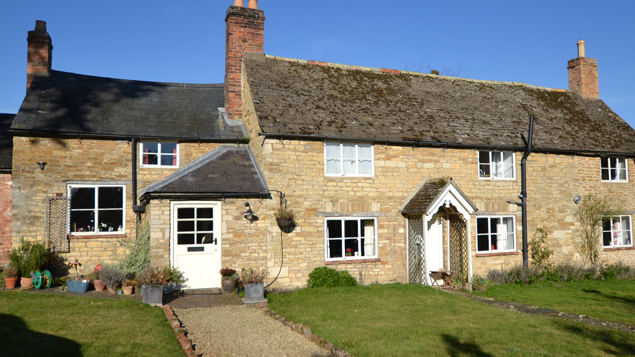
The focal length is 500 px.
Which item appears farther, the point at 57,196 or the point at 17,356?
the point at 57,196

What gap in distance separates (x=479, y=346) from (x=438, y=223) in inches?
314

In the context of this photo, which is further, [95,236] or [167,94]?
[167,94]

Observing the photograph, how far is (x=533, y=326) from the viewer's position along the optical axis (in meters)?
10.1

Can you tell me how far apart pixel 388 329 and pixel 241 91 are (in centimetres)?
1073

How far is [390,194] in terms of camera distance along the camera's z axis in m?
15.7

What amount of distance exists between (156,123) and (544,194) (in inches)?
544

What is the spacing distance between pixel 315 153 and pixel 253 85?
133 inches

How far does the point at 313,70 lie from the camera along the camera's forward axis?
18740mm

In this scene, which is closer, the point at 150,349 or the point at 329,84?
the point at 150,349

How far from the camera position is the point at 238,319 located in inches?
424

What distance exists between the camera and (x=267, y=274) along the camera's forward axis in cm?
1412

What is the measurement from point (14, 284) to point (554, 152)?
17.9m

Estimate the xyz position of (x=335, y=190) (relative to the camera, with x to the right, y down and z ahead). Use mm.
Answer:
(560, 354, 15108)

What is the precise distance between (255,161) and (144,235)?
3931mm

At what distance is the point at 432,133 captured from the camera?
16.6m

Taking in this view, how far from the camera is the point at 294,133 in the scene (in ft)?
47.8

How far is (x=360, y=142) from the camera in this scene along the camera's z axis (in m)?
15.6

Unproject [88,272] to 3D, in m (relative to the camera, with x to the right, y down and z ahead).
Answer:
(-6.81, 2.80, 15.07)

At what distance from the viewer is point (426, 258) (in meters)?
15.4

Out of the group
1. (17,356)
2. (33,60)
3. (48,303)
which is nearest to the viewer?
(17,356)

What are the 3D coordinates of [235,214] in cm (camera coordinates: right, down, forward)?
(-232, 102, 1416)

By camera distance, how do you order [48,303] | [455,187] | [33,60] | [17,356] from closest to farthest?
1. [17,356]
2. [48,303]
3. [455,187]
4. [33,60]
